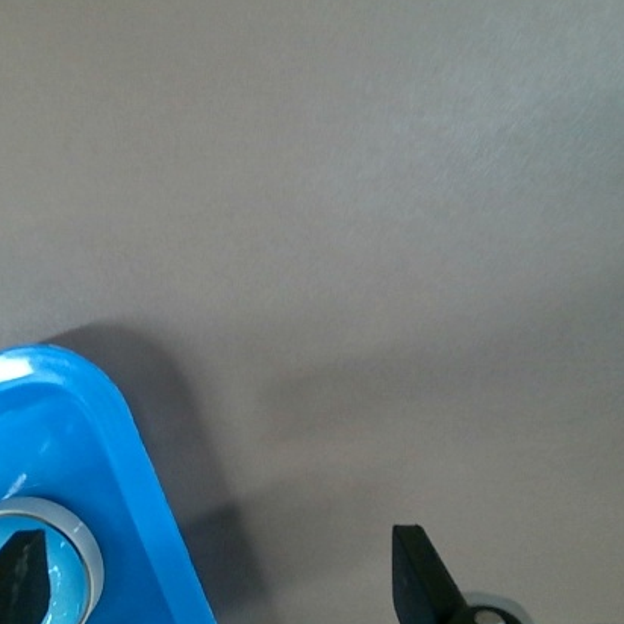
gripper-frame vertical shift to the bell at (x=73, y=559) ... 4 centimetres down
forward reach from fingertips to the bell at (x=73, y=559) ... 6 centimetres
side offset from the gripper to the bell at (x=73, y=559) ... 6 centimetres to the left
